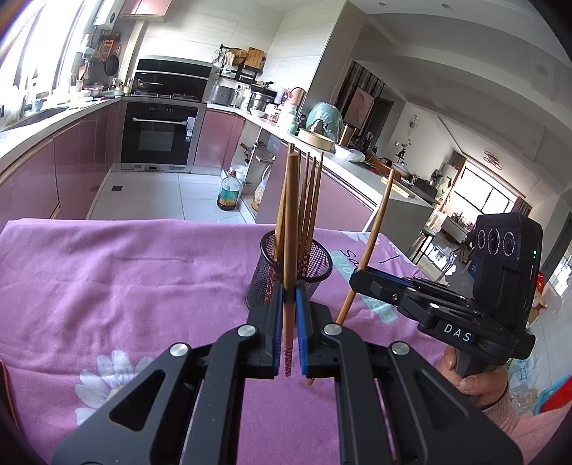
Which object has the greater depth, the spot at pixel (x=208, y=146) or the spot at pixel (x=268, y=311)? -> the spot at pixel (x=208, y=146)
Which object has the greater depth, the spot at pixel (x=447, y=276) or the spot at pixel (x=410, y=133)? -> the spot at pixel (x=410, y=133)
Which object has the greater depth, the spot at pixel (x=445, y=279) or the spot at pixel (x=225, y=132)? -> the spot at pixel (x=445, y=279)
